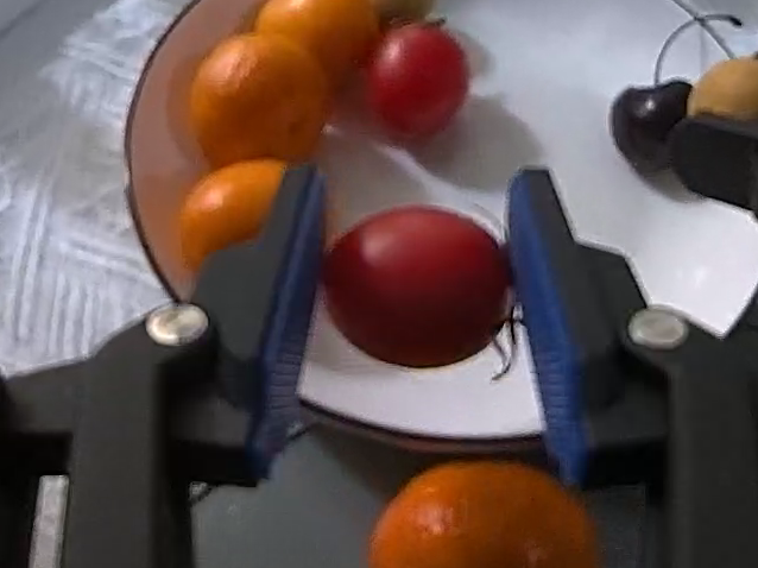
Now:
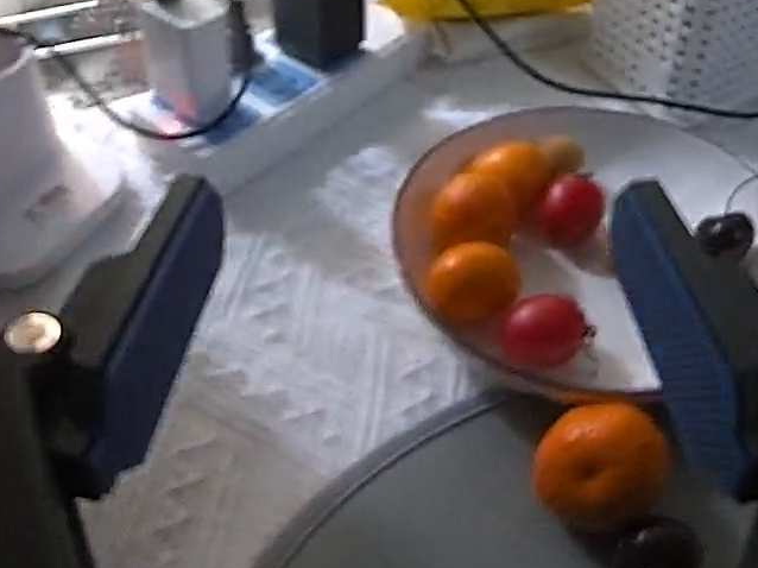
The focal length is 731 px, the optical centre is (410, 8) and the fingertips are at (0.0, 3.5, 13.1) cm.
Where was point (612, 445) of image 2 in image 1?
[487, 554]
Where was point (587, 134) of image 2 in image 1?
out of view
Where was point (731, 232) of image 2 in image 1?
[672, 108]
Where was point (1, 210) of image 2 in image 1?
out of view
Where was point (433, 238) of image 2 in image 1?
[195, 145]
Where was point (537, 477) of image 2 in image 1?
out of view
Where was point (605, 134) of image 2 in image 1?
out of view
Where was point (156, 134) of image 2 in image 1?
out of view
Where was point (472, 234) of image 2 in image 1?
[250, 147]
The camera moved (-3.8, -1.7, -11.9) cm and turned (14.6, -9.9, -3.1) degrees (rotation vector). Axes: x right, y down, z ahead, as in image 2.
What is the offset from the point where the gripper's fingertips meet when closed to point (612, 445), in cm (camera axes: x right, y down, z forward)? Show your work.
Match in image 1: (487, 554)
Lens distortion: noticeable, but triangulation still works here
Corrected for the turn = (487, 554) rotated by (-14.6, 9.9, 3.1) degrees = (615, 963)
Disparity in y = 963 - 445 = 518 px
Pixels from centre = 963 - 8 = 955 px
Depth = (focal length * move down - pixels from centre * move ahead) / disparity = (731 * (-1.7) - 955 * (-11.9)) / 518 = (-1242.7 - (-11364.5)) / 518 = 10121.8 / 518 = 19.5 cm
Right of the camera ≈ 6.4 cm
Down from the camera ≈ 13.9 cm
From the fingertips = (right, down, depth) - fingertips = (6.4, 13.9, 19.5) - (0.0, 3.5, 13.1) = (6.4, 10.4, 6.4) cm
Between the fingers? no
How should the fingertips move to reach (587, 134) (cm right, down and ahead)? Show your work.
Match in image 1: out of view, so can't triangulate
Estimated depth ≈ 36.4 cm
Right of the camera ≈ 9.1 cm
Down from the camera ≈ 6.5 cm
From the fingertips = (right, down, depth) - fingertips = (9.1, 6.5, 36.4) - (0.0, 3.5, 13.1) = (9.1, 3.0, 23.3) cm
Between the fingers? no
